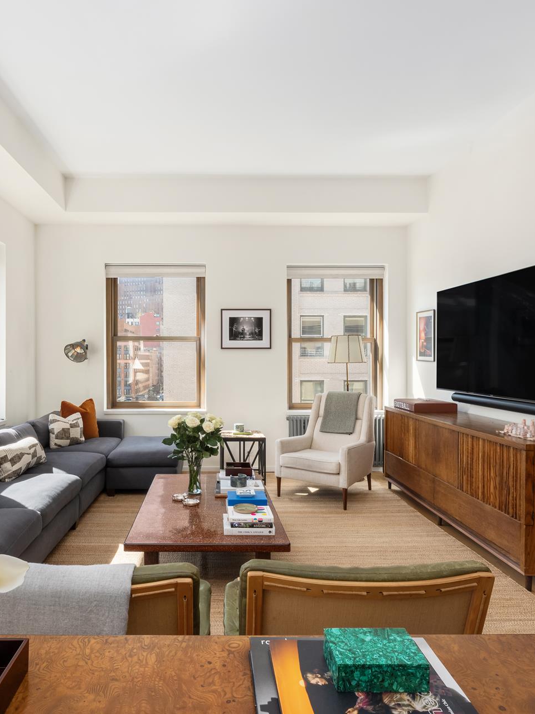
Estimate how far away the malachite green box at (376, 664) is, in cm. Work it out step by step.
Edges: (325, 661), (428, 662)
True size ≈ 20.7 cm
Size in the image = sqrt((428 - 325)^2 + (662 - 661)^2) = 103 px
Focal length ≈ 450 px
Depth = focal length * true size / size in the image = 450 * 20.7 / 103 = 90.4 cm
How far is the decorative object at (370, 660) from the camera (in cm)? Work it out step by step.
Edges: (325, 661), (428, 661)
True size ≈ 20.6 cm
Size in the image = 428 - 325 = 103 px
Depth = focal length * true size / size in the image = 450 * 20.6 / 103 = 90.0 cm
